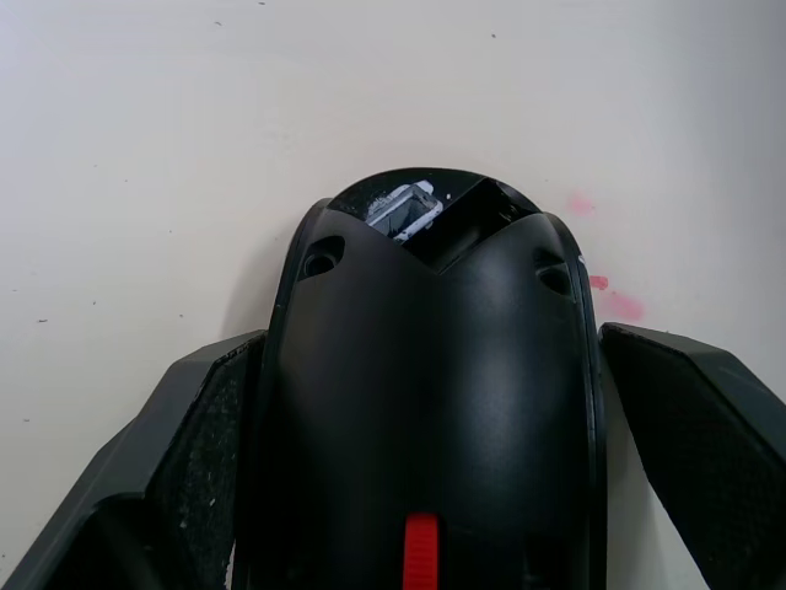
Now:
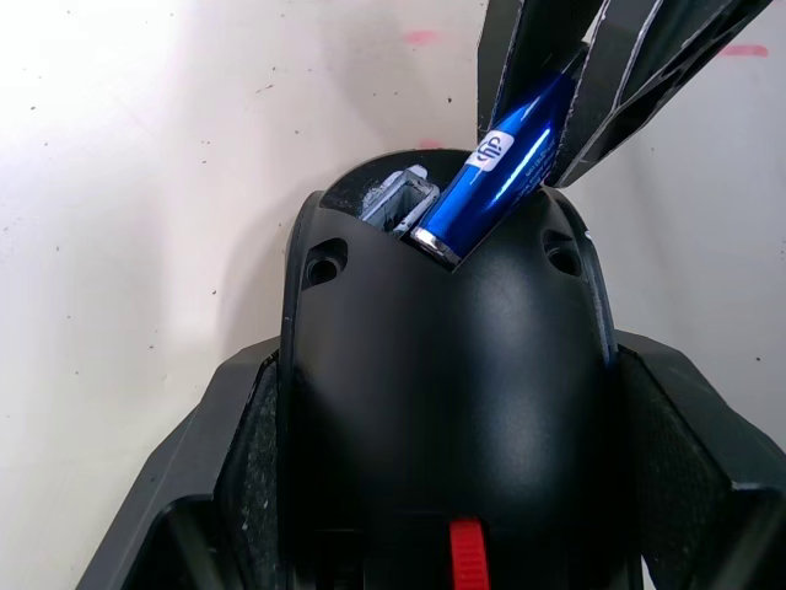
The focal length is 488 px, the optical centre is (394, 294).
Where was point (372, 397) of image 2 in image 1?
moved
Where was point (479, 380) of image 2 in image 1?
moved
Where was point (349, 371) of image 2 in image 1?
moved
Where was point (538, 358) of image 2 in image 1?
moved
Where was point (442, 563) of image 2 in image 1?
on the gripper
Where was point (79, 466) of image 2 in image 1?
[373, 29]
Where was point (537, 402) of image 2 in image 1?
moved
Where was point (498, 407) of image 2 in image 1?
moved
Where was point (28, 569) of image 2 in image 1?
[349, 59]
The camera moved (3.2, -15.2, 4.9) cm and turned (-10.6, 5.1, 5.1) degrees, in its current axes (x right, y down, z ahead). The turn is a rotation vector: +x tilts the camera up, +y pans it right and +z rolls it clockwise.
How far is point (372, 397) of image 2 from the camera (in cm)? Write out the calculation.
Same point in image 1: it moved, so can't triangulate
Depth ~ 7.5 cm
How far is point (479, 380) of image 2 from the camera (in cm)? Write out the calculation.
Same point in image 1: it moved, so can't triangulate
Depth ~ 7.6 cm
